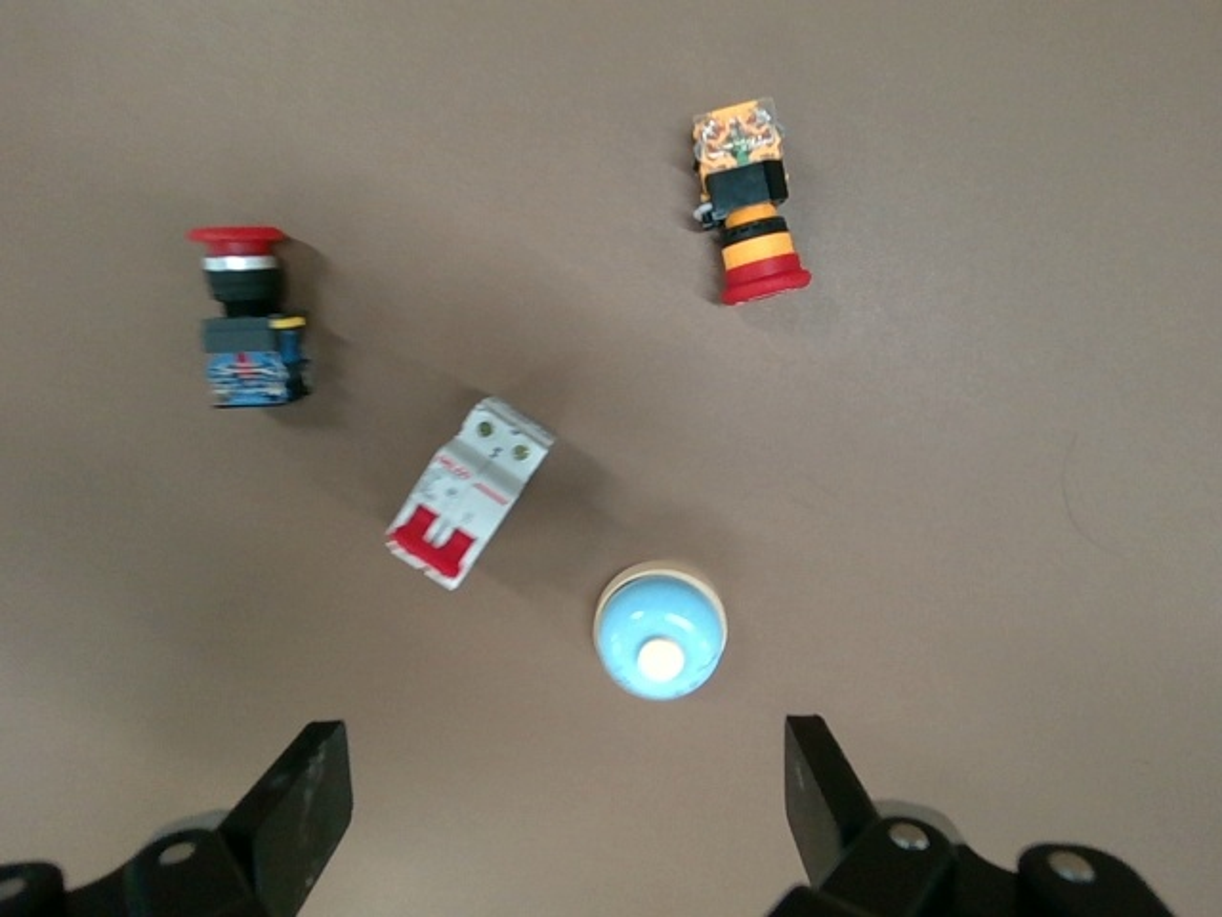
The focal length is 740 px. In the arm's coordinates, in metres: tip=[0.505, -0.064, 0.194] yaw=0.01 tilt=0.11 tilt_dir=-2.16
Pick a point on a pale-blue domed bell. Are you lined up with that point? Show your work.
Pale-blue domed bell: pixel (659, 633)
Spot straight below the gripper: (613, 502)
Error right in the picture ≈ 0.021 m
Error up in the picture ≈ -0.051 m
Picture right, in the arm's axes = (cos(yaw), sin(yaw)) = (cos(0.01), sin(0.01)) = (1.000, 0.010)
Picture up, in the arm's axes = (-sin(yaw), cos(yaw)) = (-0.010, 1.000)
Move = error right × picture right + error up × picture up = 0.021 × (1.000, 0.010) + (-0.051) × (-0.010, 1.000) = (0.022, -0.051) m
Target = tip + move = (0.505, -0.064) + (0.022, -0.051) = (0.527, -0.115) m
Distance to move = √(0.022² + (-0.051)²) = 0.056 m
Lined up (within 0.02 m)? 0.056 ≥ 0.02, so no
